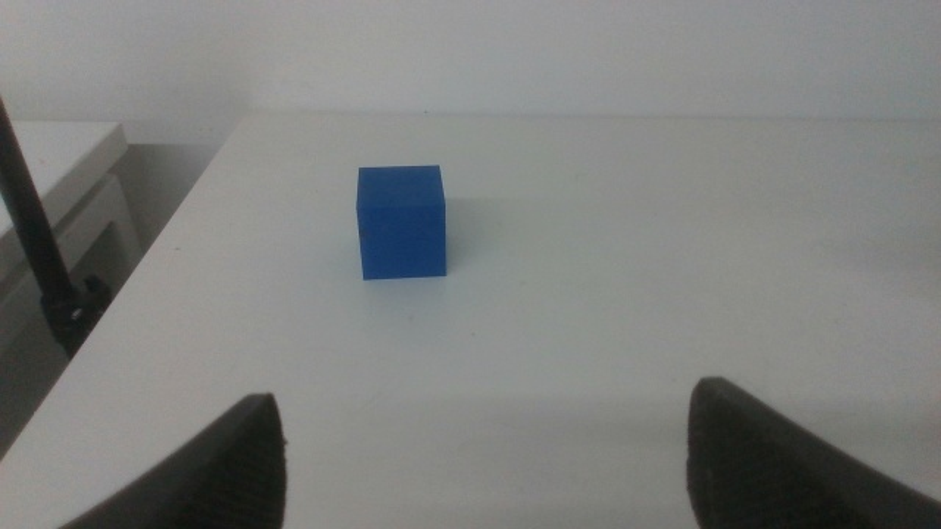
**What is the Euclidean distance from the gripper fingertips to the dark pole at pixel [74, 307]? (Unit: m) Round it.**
approx 0.43 m

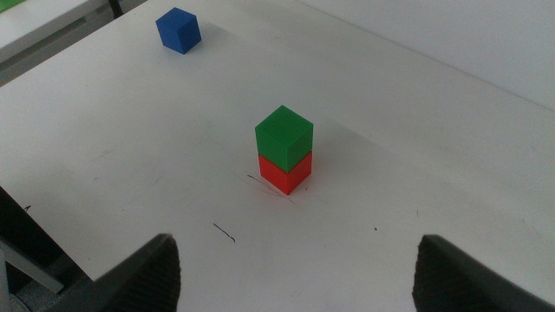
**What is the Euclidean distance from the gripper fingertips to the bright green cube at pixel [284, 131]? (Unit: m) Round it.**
approx 0.34 m

